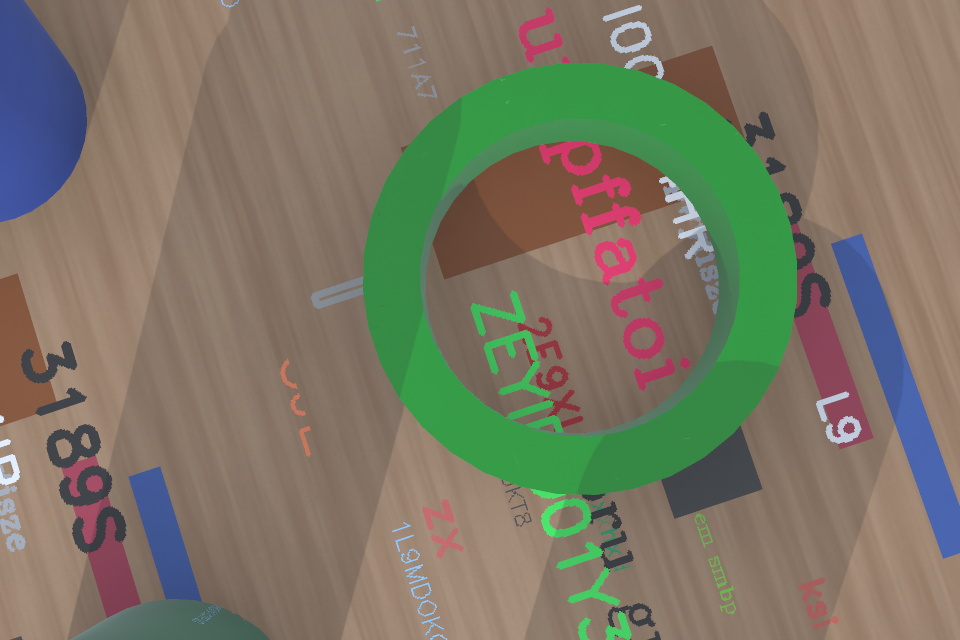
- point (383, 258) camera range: 26.4 centimetres
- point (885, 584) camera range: 28.2 centimetres
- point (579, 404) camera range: 28.5 centimetres
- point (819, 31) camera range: 29.1 centimetres
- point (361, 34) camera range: 29.2 centimetres
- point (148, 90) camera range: 29.1 centimetres
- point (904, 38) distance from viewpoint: 29.1 centimetres
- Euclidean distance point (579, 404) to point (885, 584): 9.0 centimetres
